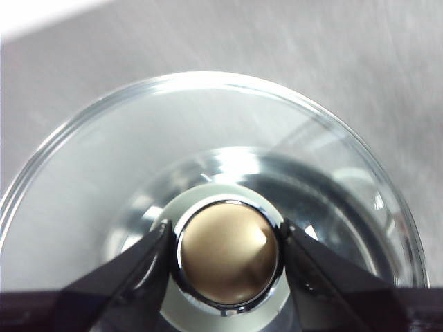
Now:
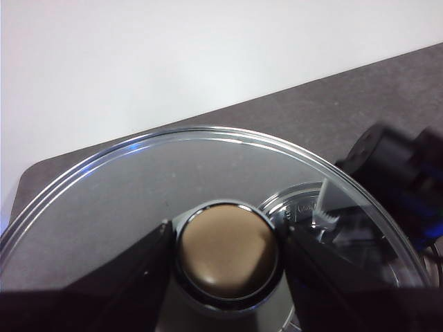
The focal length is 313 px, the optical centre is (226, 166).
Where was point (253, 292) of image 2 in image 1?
moved
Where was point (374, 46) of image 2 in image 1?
out of view
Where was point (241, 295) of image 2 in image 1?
moved
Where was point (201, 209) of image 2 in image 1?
moved
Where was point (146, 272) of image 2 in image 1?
on the gripper
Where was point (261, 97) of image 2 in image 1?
out of view
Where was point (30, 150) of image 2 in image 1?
out of view
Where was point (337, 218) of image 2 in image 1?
out of view
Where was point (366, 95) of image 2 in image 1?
out of view
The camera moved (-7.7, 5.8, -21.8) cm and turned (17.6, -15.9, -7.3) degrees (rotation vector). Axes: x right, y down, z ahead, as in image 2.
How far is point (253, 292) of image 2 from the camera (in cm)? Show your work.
In image 1: it moved, so can't triangulate
Depth ≈ 10.7 cm
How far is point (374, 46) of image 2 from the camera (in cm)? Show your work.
In image 1: out of view, so can't triangulate
Depth ≈ 89.5 cm
